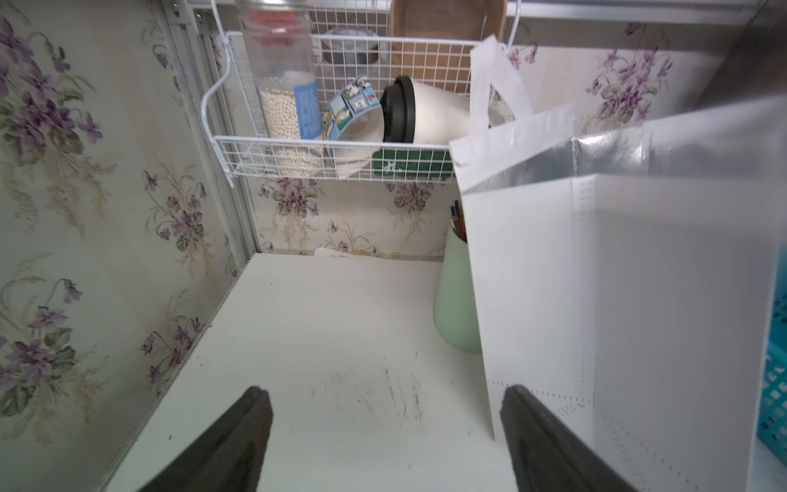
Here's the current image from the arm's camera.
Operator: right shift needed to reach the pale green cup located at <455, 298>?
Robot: Yes
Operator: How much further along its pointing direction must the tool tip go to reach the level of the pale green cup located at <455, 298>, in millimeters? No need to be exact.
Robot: Approximately 222 mm
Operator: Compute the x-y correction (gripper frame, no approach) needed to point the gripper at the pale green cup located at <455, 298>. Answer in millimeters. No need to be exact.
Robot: Right by 86 mm, down by 131 mm
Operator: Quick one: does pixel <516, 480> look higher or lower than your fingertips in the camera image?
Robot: Lower
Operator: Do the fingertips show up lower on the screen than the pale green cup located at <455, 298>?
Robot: Yes
